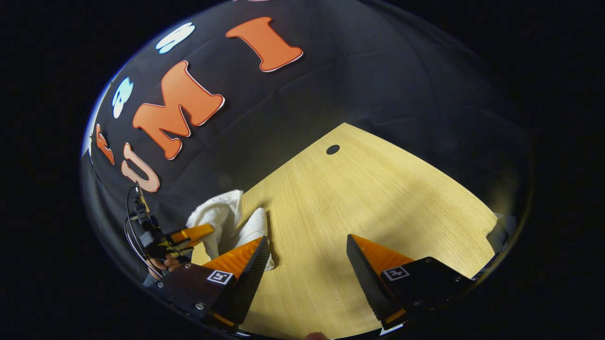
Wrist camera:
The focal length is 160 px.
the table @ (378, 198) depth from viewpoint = 11.6 inches
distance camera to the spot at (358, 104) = 21.9 inches
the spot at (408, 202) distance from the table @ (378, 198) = 2.7 inches
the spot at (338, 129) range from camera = 23.9 inches
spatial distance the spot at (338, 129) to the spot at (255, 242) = 23.1 inches
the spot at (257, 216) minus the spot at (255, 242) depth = 11.7 inches
